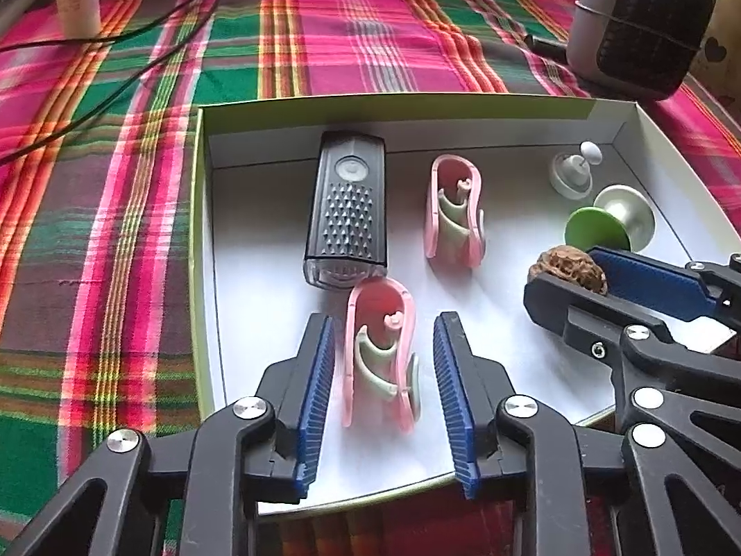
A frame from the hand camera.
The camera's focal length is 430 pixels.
[request] How much jaw opening does the black remote located at (347, 212) require (mm)?
[reply] 26 mm
[request] For the pink clip located at (381, 352) and the plaid cloth located at (36, 189), whose distance to the camera is larger?
[reply] the plaid cloth
[request] depth of the black remote located at (347, 212)
Use mm.
[reply] 147 mm
